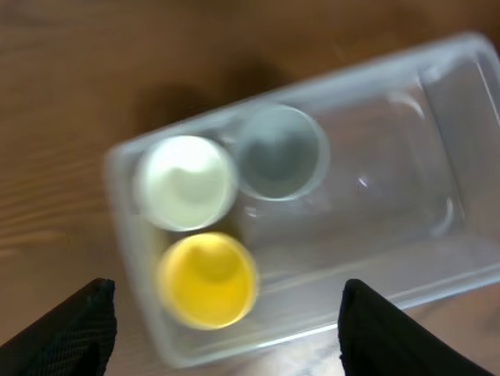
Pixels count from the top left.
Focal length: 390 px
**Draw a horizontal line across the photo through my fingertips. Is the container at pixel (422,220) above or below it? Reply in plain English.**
The container at pixel (422,220) appears above the fingertips in the photo.

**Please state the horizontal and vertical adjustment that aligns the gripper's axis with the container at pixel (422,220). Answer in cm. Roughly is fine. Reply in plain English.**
To line the gripper up with the container at pixel (422,220) in its own frame, it should move 21 cm right and 15 cm down.

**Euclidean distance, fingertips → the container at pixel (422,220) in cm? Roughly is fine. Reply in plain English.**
36 cm away.

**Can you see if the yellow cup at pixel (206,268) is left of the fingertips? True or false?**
True

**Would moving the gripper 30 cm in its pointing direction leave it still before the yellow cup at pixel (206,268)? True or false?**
False

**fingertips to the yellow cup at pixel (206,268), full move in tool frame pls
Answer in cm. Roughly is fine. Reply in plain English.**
You'd move 1 cm left, 15 cm down and 18 cm forward.

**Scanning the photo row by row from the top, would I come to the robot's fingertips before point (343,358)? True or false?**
True.

